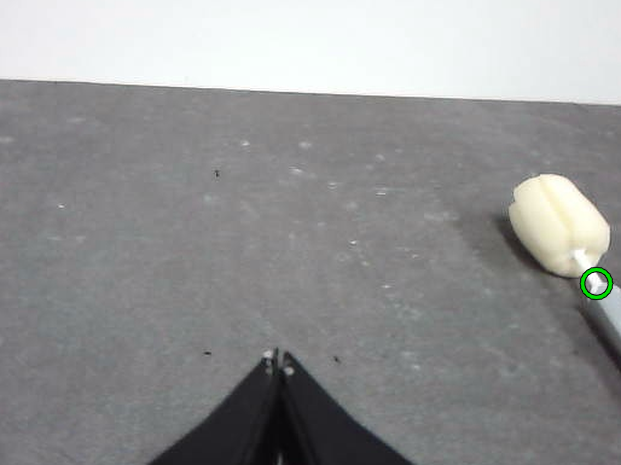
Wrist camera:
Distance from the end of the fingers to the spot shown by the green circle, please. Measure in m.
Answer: 0.309
